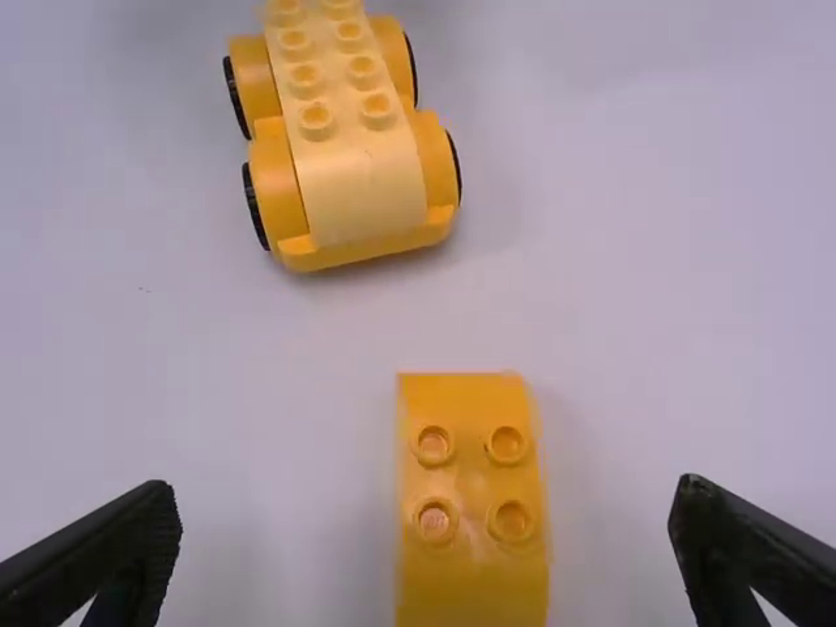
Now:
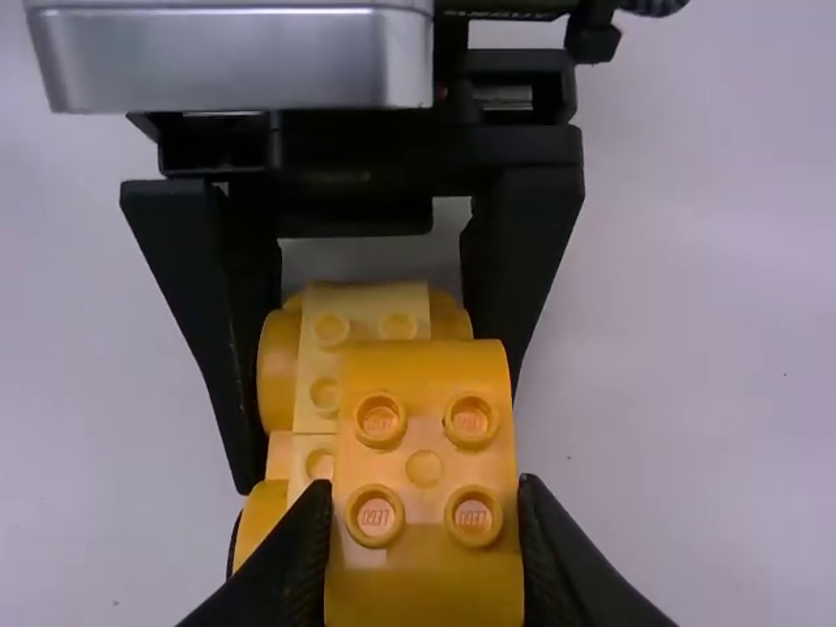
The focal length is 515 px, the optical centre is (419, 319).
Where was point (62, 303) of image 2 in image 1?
[21, 108]
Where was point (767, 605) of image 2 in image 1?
[653, 208]
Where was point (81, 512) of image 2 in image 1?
[93, 245]
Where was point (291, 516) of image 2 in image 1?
on the gripper
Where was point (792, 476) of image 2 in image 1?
[659, 134]
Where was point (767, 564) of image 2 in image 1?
[650, 186]
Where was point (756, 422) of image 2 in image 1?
[629, 106]
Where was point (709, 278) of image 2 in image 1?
[580, 24]
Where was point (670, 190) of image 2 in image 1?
out of view
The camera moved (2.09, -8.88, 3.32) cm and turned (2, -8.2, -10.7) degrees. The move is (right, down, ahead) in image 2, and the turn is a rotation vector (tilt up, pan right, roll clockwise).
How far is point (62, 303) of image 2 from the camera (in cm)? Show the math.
Match in image 1: (21, 108)
Lens distortion: small
With the camera's turn undone = (21, 108) rotated by (-2, 8.2, 10.7) degrees = (170, 89)
Shift in y = 89 − 303 = -214 px
Pixels from centre = 89 − 319 = -230 px
Depth = (focal length × move down − pixels from centre × move ahead) / shift = (515 × (-8.88) − (-230) × 3.32) / (-214) = (-4573.2 − (-763.6)) / (-214) = -3809.6 / (-214) = 17.8 cm
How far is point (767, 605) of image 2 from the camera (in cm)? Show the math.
Match in image 1: (653, 208)
Lens distortion: small
With the camera's turn undone = (653, 208) rotated by (-2, 8.2, 10.7) degrees = (764, 274)
Shift in y = 274 − 605 = -331 px
Pixels from centre = 274 − 319 = -45 px
Depth = (focal length × move down − pixels from centre × move ahead) / shift = (515 × (-8.88) − (-45) × 3.32) / (-331) = (-4573.2 − (-149.4)) / (-331) = -4423.8 / (-331) = 13.4 cm
